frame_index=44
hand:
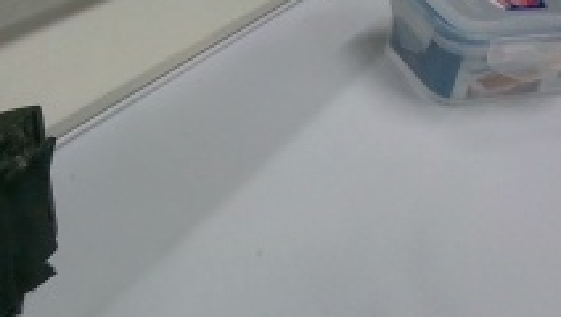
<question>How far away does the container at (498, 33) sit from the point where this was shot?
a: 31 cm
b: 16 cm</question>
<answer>a: 31 cm</answer>
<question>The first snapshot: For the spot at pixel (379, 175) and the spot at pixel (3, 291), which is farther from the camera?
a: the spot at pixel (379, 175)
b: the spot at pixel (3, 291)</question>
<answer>a: the spot at pixel (379, 175)</answer>
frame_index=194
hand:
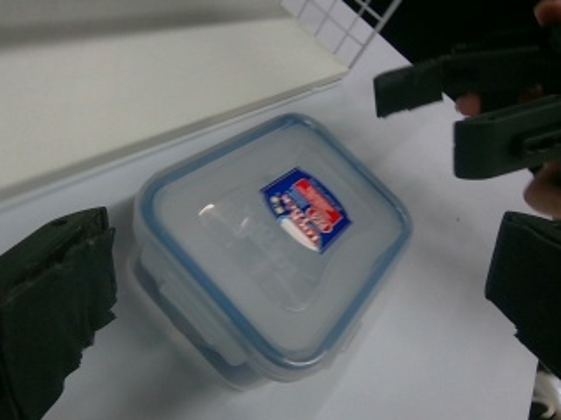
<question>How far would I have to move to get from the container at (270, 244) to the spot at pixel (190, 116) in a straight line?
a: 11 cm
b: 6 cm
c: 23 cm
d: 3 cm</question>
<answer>a: 11 cm</answer>
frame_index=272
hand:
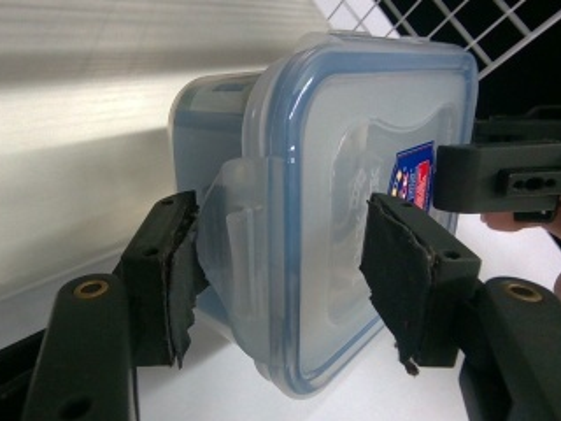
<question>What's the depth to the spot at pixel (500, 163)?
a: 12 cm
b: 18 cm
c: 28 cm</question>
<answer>a: 12 cm</answer>
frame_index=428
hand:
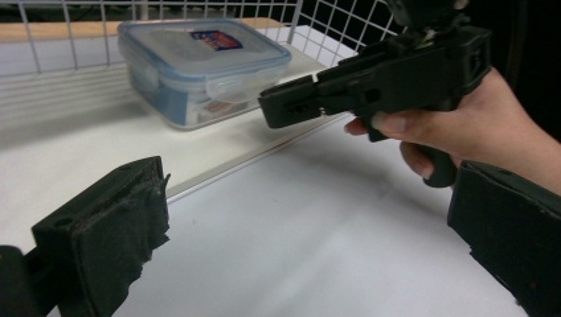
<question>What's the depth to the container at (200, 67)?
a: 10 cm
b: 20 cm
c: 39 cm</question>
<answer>b: 20 cm</answer>
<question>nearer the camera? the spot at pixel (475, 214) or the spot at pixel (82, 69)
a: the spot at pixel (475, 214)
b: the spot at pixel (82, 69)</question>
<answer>a: the spot at pixel (475, 214)</answer>
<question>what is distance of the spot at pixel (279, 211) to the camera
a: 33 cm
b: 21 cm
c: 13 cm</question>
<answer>b: 21 cm</answer>
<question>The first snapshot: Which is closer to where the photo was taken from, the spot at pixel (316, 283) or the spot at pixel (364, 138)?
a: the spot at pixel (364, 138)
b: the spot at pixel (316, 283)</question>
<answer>b: the spot at pixel (316, 283)</answer>
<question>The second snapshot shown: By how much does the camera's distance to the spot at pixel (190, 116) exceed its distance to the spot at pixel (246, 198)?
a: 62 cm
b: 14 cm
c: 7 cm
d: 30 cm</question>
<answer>c: 7 cm</answer>
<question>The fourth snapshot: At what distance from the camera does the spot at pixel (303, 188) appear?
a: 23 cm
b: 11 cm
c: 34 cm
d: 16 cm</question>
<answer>a: 23 cm</answer>
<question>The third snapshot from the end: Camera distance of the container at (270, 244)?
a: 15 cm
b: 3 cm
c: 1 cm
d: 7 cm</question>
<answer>a: 15 cm</answer>
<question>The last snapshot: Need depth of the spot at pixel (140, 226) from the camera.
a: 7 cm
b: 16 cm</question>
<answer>a: 7 cm</answer>
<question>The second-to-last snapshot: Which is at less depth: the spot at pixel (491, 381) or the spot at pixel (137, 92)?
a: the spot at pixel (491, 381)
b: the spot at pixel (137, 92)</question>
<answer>a: the spot at pixel (491, 381)</answer>
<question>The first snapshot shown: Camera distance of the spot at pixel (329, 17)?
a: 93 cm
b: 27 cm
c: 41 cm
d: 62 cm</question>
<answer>c: 41 cm</answer>
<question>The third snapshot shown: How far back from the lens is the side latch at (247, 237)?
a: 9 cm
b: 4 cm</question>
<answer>a: 9 cm</answer>
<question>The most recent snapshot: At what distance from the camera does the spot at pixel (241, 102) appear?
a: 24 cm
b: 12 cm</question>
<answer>a: 24 cm</answer>
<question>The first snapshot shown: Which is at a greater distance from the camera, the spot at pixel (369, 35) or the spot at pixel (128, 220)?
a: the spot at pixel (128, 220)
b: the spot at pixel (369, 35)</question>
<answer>b: the spot at pixel (369, 35)</answer>
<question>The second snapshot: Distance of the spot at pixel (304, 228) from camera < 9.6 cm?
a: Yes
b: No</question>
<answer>b: No</answer>
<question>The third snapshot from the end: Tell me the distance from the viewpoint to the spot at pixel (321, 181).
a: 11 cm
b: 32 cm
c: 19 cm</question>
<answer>c: 19 cm</answer>
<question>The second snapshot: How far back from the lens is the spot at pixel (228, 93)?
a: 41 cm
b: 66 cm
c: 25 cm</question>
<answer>c: 25 cm</answer>
